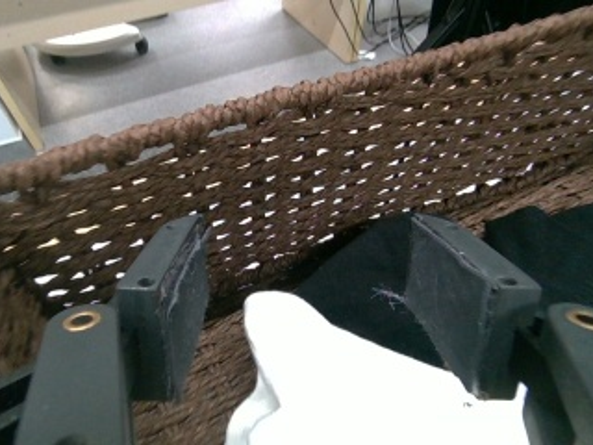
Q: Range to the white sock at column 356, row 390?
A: Approx. 0.166 meters.
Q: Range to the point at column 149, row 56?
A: Approx. 1.580 meters.
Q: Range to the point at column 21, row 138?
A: Approx. 1.151 meters.
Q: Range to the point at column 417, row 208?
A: Approx. 0.262 meters.
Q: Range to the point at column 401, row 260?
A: Approx. 0.198 meters.
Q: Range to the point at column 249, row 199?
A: Approx. 0.182 meters.
